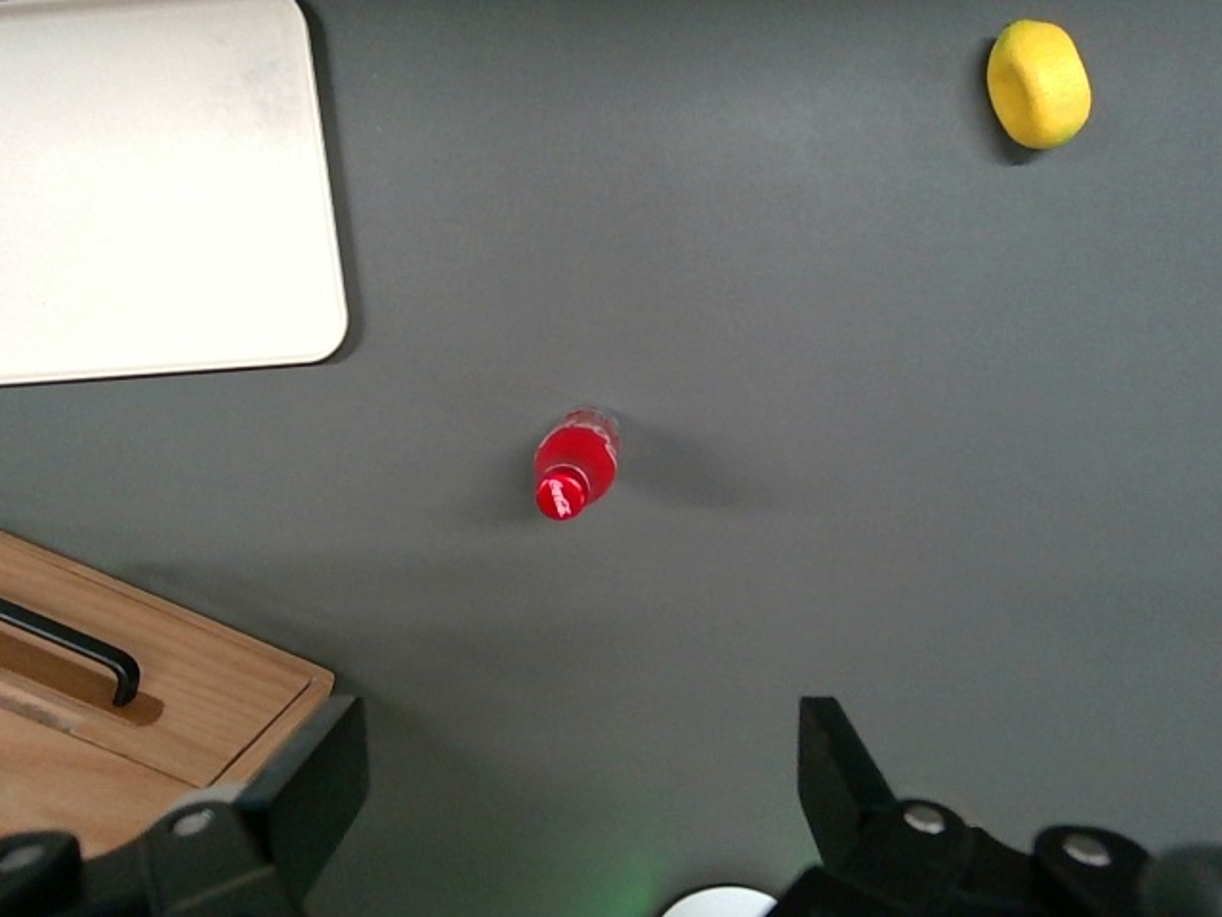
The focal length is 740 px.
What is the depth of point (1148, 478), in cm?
58.6
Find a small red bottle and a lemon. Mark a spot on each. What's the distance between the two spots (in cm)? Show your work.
Small red bottle: pixel (579, 453), depth ~ 45.7 cm
Lemon: pixel (1037, 75), depth ~ 48.1 cm
Gap across the image ~ 39.1 cm
Depth gap = 48.1 - 45.7 = 2.4 cm
Straight-line distance = sqrt(gap across the image**2 + depth gap**2) = sqrt(39.1**2 + 2.4**2) = 39.2 cm
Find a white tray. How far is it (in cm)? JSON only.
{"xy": [167, 224], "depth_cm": 56.3}
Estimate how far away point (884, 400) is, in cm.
57.8
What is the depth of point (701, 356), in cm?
57.5
